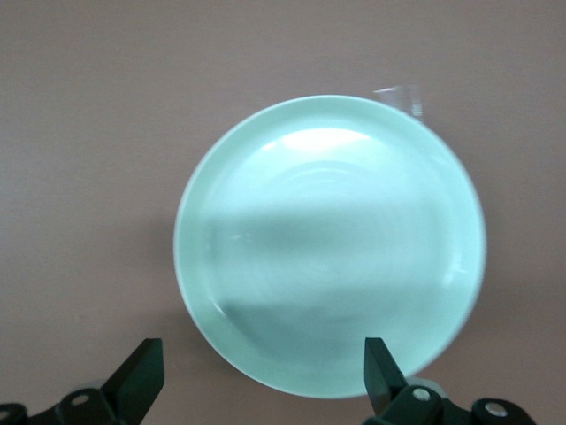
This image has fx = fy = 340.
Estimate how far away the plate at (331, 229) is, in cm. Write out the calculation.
True size ≈ 18.7 cm
Opposite edges: (185, 301), (473, 188)
Apparent size = √((473 − 185)² + (301 − 188)²) = 309 px
Depth = focal length × true size / apparent size = 340 × 18.7 / 309 = 20.6 cm
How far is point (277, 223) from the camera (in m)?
0.219
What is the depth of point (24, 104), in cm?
22.2
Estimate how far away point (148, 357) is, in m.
0.134
